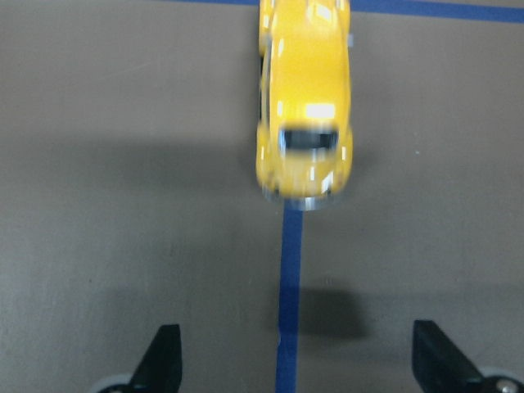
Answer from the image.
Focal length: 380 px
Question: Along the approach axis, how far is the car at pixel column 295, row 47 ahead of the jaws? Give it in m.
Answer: 0.040

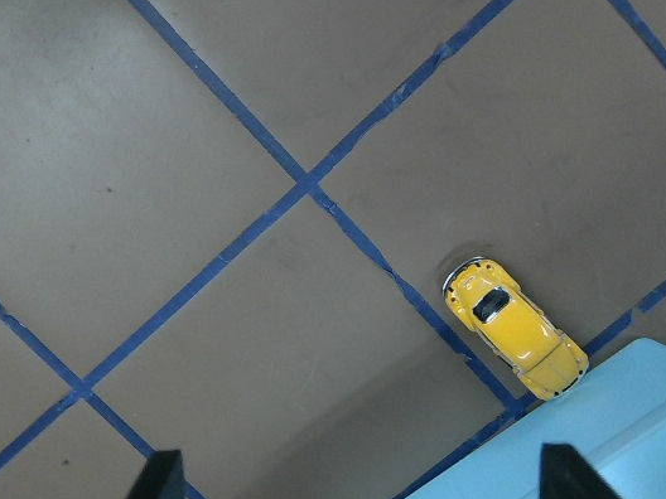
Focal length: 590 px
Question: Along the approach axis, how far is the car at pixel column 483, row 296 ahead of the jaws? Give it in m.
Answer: 0.248

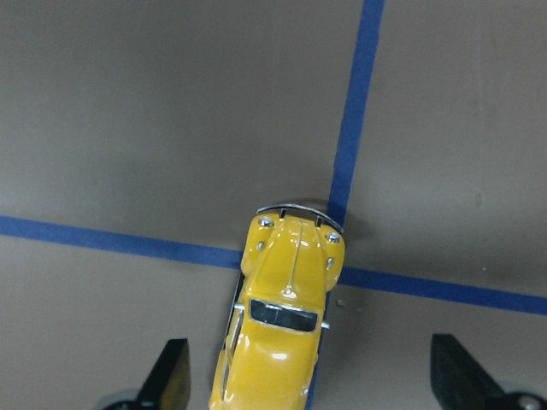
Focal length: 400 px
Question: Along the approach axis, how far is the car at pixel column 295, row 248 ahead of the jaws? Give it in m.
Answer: 0.016

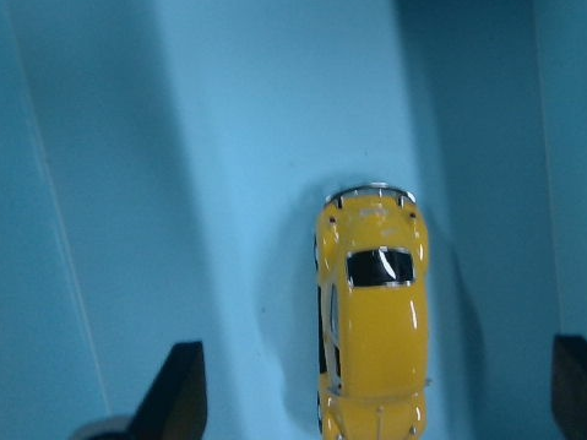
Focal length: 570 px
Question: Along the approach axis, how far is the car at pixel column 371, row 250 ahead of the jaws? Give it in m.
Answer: 0.070

